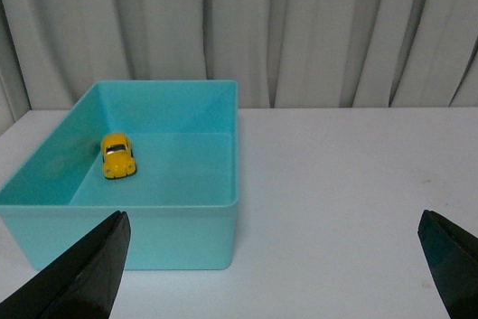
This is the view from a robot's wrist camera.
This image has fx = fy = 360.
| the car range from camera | 0.52 m |
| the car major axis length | 0.07 m |
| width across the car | 0.04 m |
